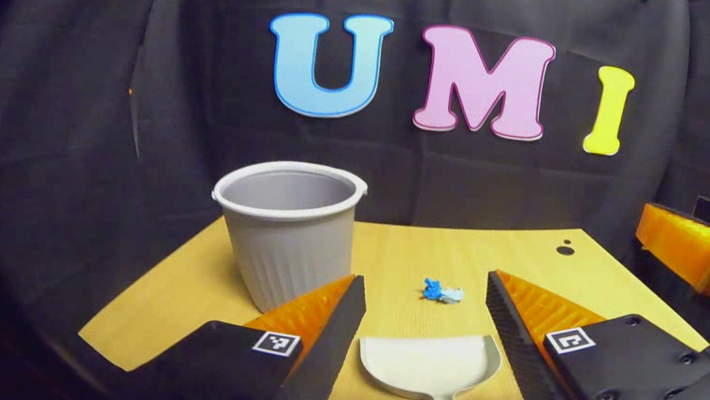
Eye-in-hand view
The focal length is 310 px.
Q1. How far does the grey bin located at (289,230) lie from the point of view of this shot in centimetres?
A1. 34.8

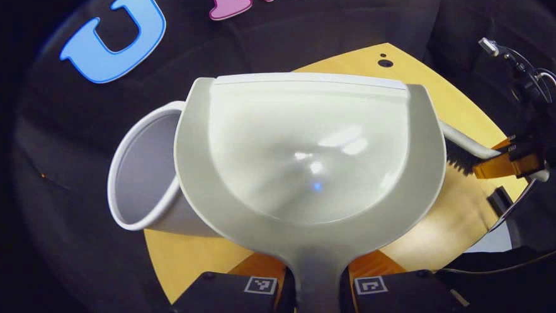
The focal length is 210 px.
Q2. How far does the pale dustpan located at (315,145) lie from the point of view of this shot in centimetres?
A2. 15.8

